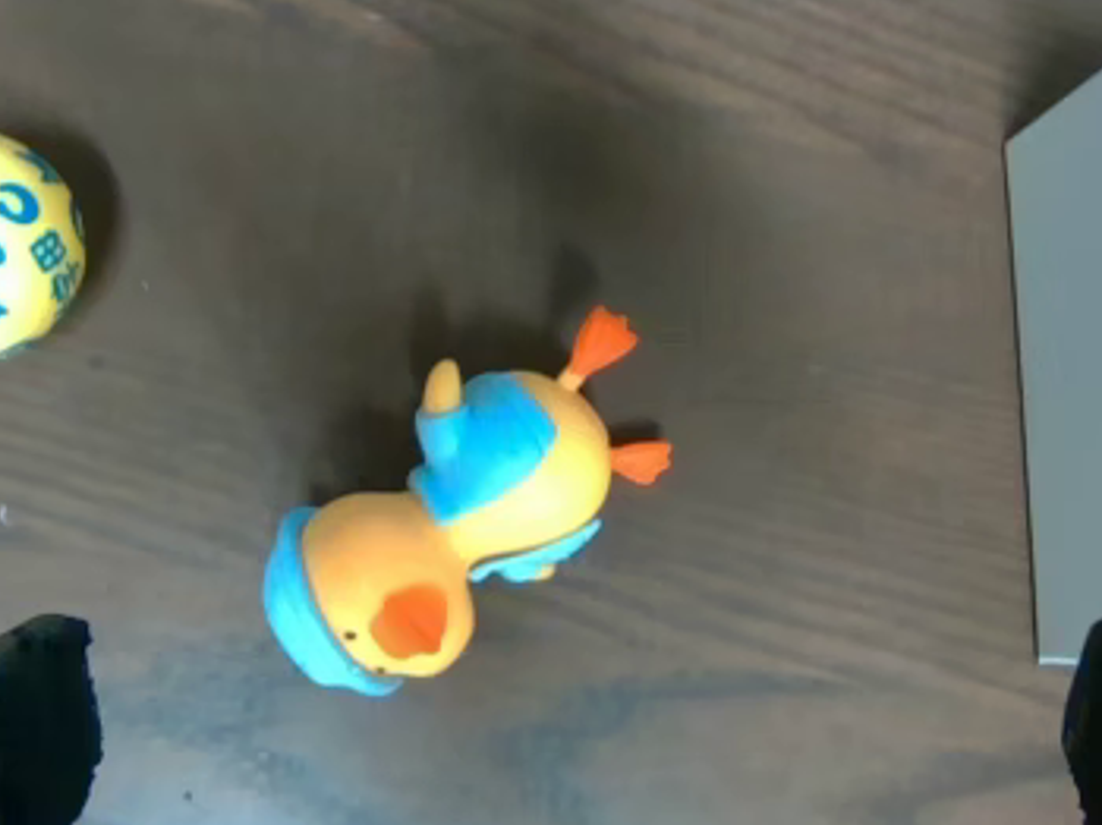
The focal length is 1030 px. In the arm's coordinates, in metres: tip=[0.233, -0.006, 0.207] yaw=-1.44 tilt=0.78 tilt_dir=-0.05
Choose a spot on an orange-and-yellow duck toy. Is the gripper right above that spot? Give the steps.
Orange-and-yellow duck toy: at (382, 558)
Where the gripper would land: (442, 649)
Gap right in the image ≈ -0.016 m
Gap up in the image ≈ 0.021 m
Image right, in the arm's axes = (cos(yaw), sin(yaw)) = (cos(-1.44), sin(-1.44)) = (0.130, -0.991)
Image up, in the arm's axes = (-sin(yaw), cos(yaw)) = (0.991, 0.130)
Move = gap right × image right + gap up × image up = -0.016 × (0.130, -0.991) + 0.021 × (0.991, 0.130) = (0.019, 0.019) m
Target = tip + move = (0.233, -0.006) + (0.019, 0.019) = (0.252, 0.013) m
Length of the move = √(0.019² + 0.019²) = 0.027 m
Lined up (within 0.02 m)? 0.027 ≥ 0.02, so no
